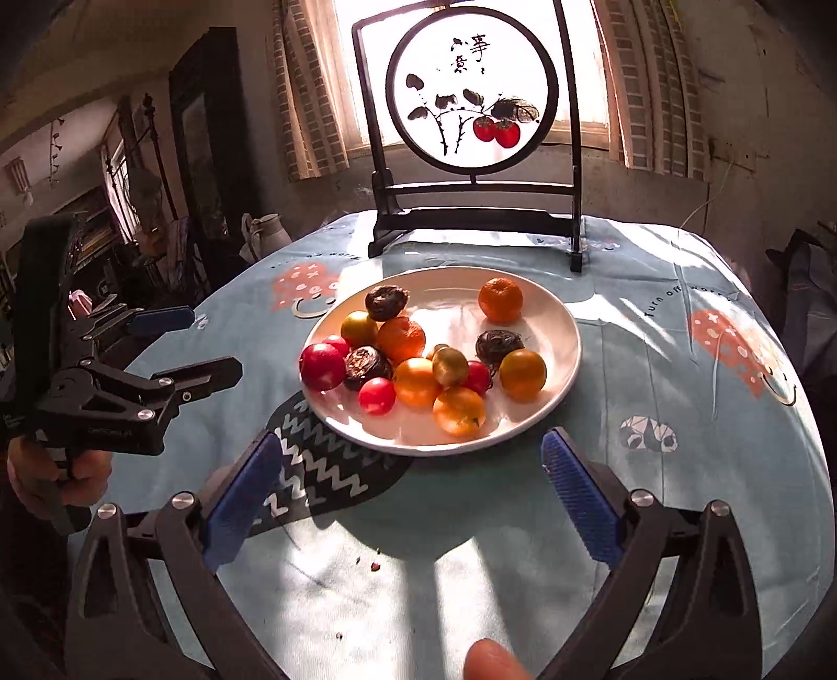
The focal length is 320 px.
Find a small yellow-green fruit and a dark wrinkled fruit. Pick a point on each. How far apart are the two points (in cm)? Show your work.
Small yellow-green fruit: at (450, 366), depth ≈ 22.2 cm
Dark wrinkled fruit: at (386, 302), depth ≈ 30.0 cm
Difference in the image plane ≈ 7.5 cm
Depth difference = 30.0 − 22.2 = 7.8 cm
Total distance = √(difference in the image plane² + depth difference²) = √(7.5² + 7.8²) = 10.8 cm
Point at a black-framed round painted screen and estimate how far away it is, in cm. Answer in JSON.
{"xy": [474, 100], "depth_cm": 38.6}
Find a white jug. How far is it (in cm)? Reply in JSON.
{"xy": [262, 233], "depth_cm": 104.6}
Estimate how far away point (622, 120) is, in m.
0.56
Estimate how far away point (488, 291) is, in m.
0.32
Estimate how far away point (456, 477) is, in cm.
20.5
